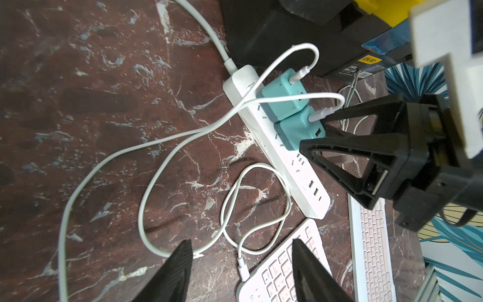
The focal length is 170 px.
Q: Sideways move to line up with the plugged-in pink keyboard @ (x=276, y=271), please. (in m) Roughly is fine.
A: 0.05 to the right
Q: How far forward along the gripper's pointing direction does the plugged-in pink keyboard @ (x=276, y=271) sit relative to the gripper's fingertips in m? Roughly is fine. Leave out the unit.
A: 0.06
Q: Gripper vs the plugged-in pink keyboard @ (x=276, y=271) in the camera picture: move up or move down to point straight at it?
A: down
